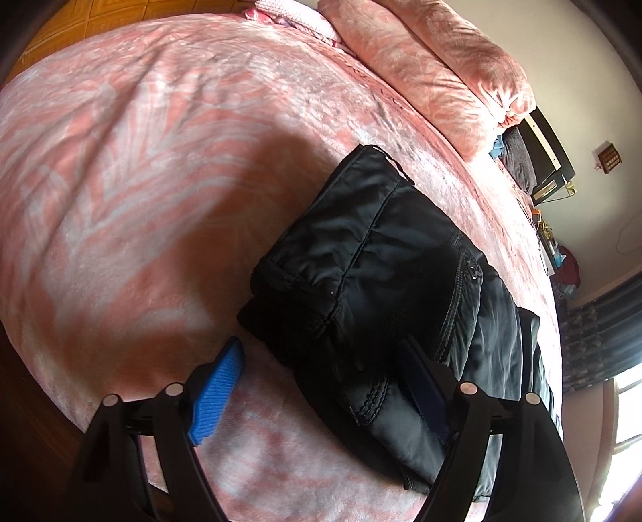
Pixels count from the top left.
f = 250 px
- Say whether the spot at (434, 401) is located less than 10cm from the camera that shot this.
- yes
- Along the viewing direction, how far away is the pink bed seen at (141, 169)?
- 10.7cm
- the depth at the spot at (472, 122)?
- 43.1cm
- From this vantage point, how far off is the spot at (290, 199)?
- 15.6cm
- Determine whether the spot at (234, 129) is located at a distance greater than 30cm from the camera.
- no
